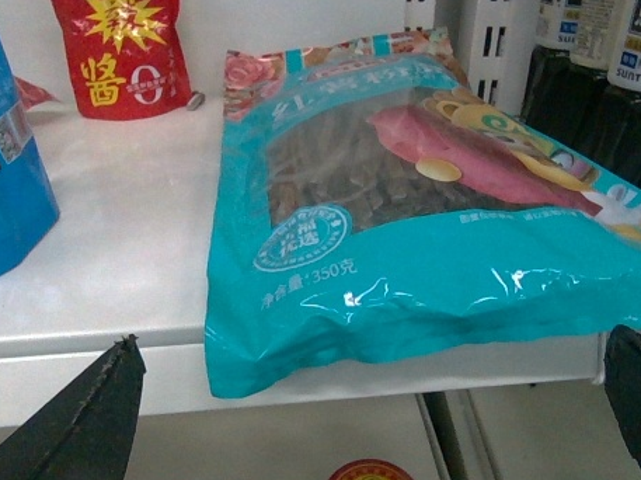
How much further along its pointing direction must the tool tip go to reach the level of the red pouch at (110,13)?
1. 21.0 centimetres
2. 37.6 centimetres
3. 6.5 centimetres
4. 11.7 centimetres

2.

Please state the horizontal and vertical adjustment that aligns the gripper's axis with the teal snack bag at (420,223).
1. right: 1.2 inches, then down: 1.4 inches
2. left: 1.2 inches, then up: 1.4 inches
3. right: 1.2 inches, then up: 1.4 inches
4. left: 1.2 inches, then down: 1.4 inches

1.

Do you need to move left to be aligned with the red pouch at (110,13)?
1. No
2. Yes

2.

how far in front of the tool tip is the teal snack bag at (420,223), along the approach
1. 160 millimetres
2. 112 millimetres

2.

